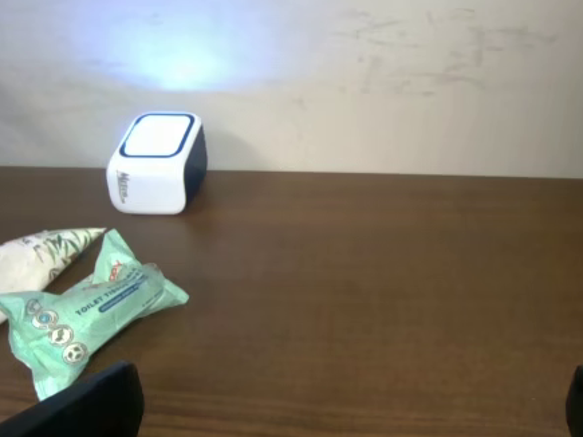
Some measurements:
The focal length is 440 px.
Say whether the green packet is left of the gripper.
Yep

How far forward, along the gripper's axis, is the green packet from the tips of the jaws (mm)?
163

